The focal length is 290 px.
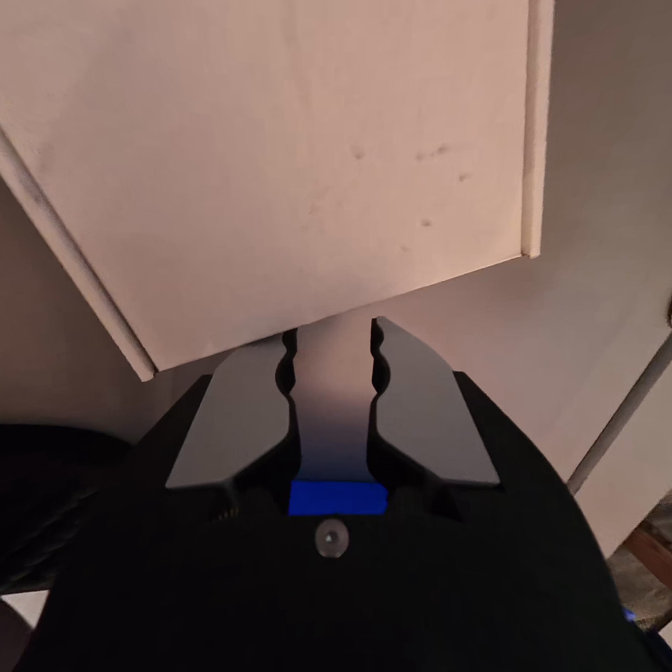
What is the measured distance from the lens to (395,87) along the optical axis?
0.083 metres

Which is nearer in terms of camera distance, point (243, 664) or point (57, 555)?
point (243, 664)

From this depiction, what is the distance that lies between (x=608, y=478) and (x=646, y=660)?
0.381 metres

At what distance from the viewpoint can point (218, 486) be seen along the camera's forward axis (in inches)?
2.45

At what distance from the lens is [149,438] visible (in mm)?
73

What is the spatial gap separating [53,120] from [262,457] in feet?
0.321

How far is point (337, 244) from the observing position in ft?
0.325

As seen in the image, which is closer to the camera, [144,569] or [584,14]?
[144,569]

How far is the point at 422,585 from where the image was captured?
0.044m

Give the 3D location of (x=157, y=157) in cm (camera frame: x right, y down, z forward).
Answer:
(-4.9, -4.9, 7.9)

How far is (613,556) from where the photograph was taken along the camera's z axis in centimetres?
223.8

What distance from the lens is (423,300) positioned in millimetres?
176

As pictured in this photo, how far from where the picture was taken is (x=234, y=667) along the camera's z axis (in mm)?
38

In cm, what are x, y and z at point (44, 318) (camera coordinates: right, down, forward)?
(-14.0, -0.9, 14.0)

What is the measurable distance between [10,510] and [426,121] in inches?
10.62

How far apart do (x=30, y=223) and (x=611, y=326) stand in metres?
0.350

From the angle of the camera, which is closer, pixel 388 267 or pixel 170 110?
pixel 170 110

